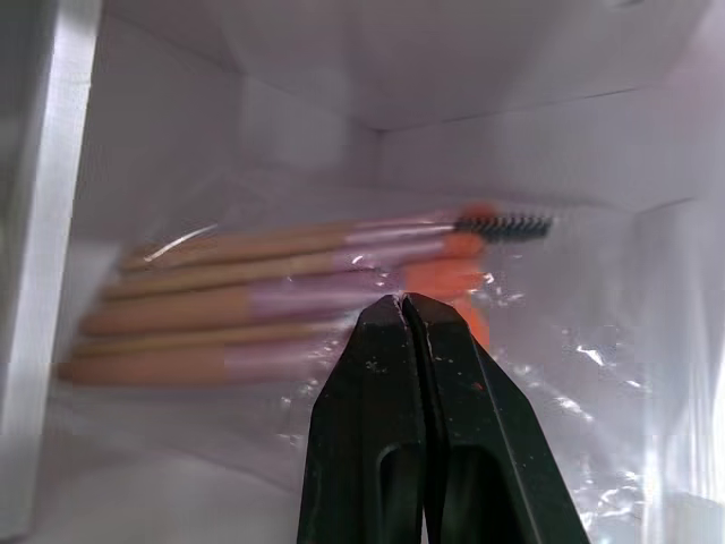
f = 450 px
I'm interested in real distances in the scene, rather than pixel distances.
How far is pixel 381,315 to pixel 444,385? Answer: 0.020 m
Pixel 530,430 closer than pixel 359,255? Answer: yes
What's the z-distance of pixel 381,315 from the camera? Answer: 0.079 m
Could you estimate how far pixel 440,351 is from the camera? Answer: 0.068 m
